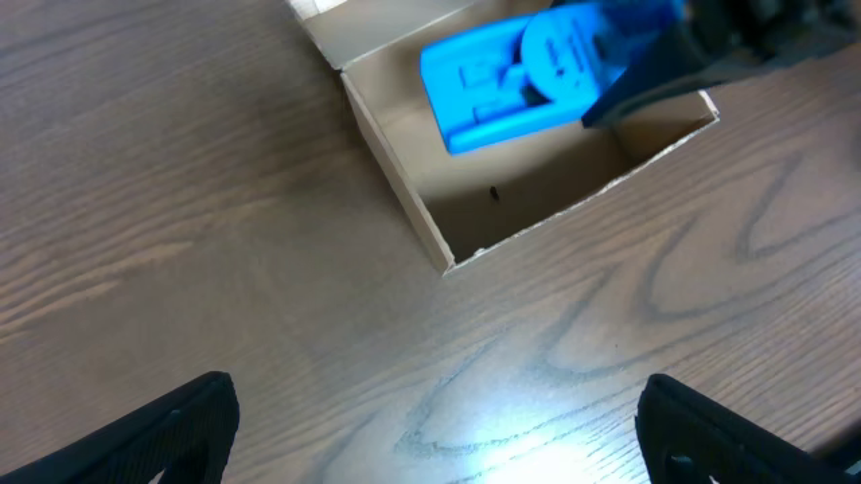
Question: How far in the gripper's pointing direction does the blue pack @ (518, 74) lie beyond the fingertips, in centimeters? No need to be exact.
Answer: 15 cm

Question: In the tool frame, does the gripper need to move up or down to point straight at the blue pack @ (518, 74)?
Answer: up

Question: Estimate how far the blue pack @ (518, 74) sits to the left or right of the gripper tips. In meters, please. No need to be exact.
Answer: 0.04 m to the right

